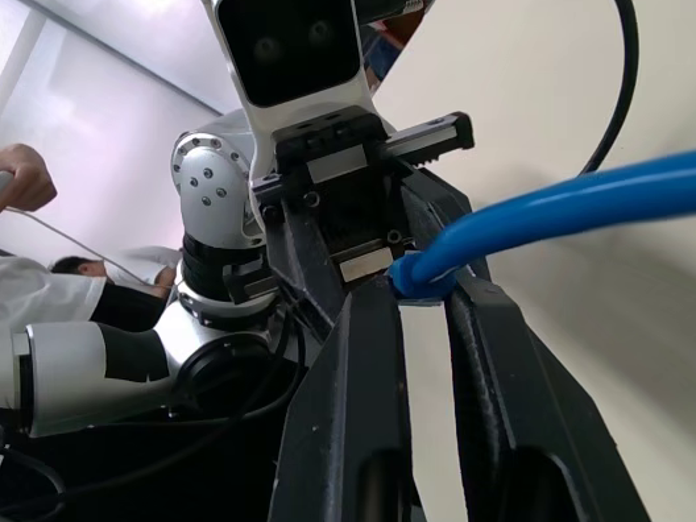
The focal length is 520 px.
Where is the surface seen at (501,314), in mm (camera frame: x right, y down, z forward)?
(23, 8, 76)

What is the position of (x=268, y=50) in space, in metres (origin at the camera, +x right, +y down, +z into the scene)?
(-0.023, -0.062, 0.152)

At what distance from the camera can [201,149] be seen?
25.6 cm

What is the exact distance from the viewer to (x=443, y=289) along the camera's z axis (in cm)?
8.8

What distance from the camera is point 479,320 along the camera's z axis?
0.246 feet

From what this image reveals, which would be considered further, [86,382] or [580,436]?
[86,382]

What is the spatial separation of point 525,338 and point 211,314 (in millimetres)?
282

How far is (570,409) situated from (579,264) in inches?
8.53

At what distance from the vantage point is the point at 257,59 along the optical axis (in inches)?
6.07

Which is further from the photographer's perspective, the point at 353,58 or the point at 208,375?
the point at 208,375

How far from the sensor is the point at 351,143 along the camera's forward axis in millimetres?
167

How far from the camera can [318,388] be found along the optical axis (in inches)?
2.69

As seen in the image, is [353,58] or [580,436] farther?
[353,58]

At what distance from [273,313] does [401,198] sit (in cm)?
19.6

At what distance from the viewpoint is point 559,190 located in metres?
0.061

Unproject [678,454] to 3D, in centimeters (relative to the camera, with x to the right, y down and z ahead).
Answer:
(12.0, 7.0, 18.6)

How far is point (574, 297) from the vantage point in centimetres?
25.5

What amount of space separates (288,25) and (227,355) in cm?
24.3

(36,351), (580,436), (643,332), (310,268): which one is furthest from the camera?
(36,351)

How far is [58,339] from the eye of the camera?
323 mm

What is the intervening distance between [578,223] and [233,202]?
0.226 metres

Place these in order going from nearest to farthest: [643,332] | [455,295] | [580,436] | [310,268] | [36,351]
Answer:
[580,436], [455,295], [310,268], [643,332], [36,351]

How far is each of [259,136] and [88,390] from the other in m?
0.223
